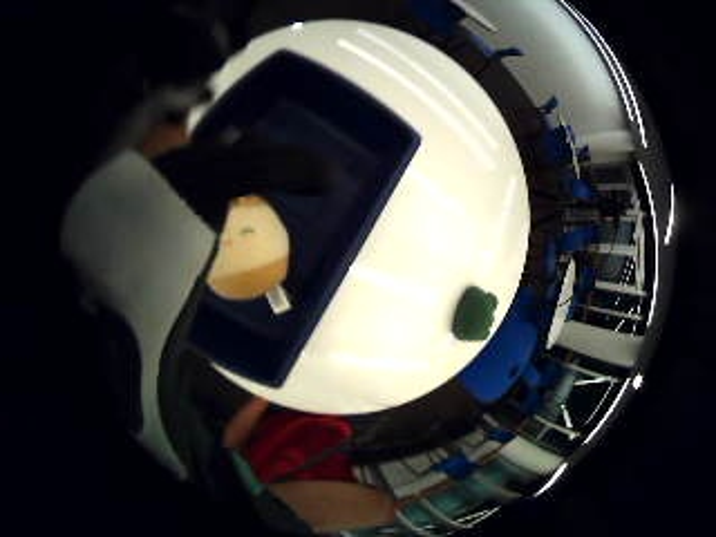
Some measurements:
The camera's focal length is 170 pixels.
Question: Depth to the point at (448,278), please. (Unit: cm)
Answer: Estimated at 35 centimetres.

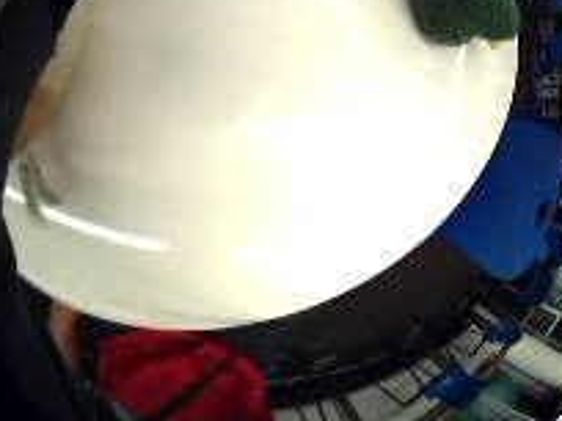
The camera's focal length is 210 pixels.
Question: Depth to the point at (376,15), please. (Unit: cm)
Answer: Estimated at 10 centimetres.

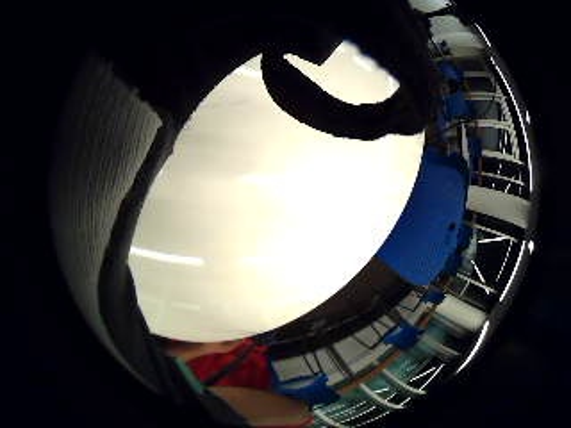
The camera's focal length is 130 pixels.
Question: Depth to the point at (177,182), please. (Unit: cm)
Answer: Estimated at 7 centimetres.

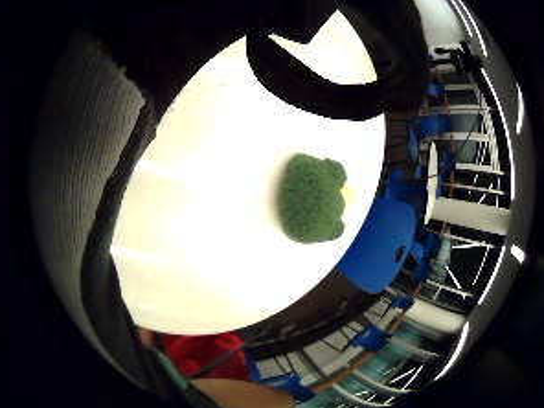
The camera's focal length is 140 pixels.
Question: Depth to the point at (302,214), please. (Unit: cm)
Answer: Estimated at 17 centimetres.

